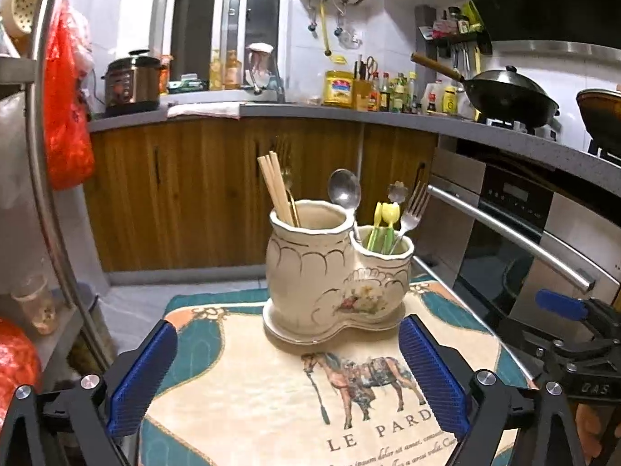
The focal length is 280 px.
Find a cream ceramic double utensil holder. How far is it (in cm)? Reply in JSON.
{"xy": [334, 279], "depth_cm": 26.6}
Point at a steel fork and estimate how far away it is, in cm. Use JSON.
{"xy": [416, 209], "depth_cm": 34.2}
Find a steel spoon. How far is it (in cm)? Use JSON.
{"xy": [344, 190], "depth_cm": 31.8}
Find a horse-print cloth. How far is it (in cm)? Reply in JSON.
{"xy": [334, 420], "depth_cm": 22.6}
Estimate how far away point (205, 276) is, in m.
1.26
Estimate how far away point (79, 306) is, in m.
0.41
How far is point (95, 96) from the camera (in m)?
0.92
